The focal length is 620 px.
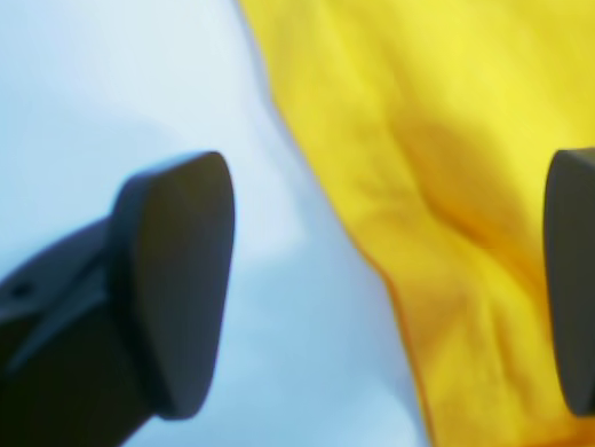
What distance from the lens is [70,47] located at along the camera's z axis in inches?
6.79

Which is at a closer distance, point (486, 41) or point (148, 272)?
point (148, 272)

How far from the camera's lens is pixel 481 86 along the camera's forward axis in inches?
5.64

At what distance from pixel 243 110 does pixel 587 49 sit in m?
0.085

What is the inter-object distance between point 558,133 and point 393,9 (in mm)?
49

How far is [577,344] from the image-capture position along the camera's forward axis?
8.5 centimetres

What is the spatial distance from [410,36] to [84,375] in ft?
0.343

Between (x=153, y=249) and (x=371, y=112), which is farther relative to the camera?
(x=371, y=112)

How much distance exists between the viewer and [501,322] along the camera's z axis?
14.5 cm

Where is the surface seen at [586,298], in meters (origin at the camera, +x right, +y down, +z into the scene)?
(0.040, 0.010, 0.081)

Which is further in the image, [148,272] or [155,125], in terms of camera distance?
[155,125]

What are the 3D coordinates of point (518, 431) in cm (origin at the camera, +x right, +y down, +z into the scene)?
(5.4, 5.1, 14.5)

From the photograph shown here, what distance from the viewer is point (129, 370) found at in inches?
3.43

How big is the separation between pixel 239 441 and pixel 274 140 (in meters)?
0.078

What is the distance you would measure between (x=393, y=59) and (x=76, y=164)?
8.7 cm

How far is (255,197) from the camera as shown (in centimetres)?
15.9

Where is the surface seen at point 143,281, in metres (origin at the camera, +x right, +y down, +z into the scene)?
(-0.019, 0.007, 0.083)

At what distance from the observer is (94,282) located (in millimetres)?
82

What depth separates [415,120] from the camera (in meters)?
0.147

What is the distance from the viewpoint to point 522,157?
0.464 ft
